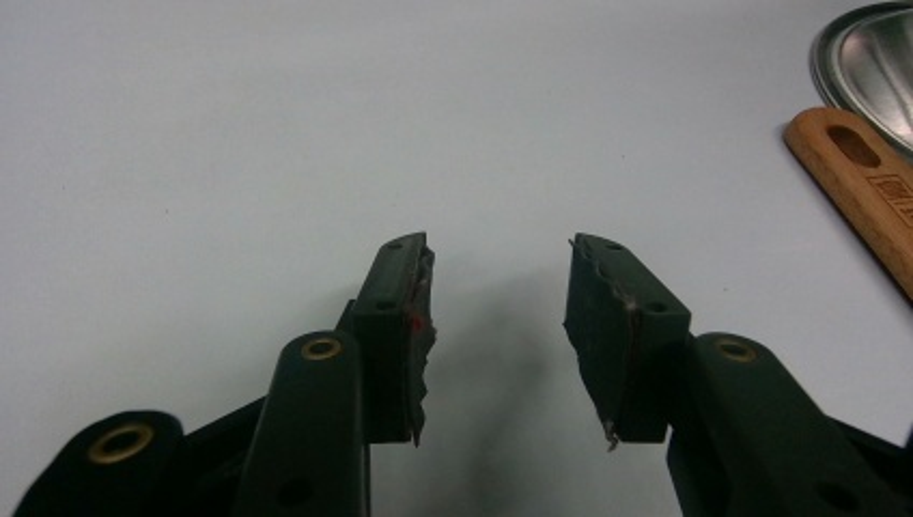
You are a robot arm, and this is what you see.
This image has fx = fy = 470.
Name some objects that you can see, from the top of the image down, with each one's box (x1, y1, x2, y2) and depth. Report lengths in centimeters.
1. silver metal bowl: [812, 2, 913, 157], 18.7 cm
2. wooden utensil handle: [784, 108, 913, 299], 14.3 cm

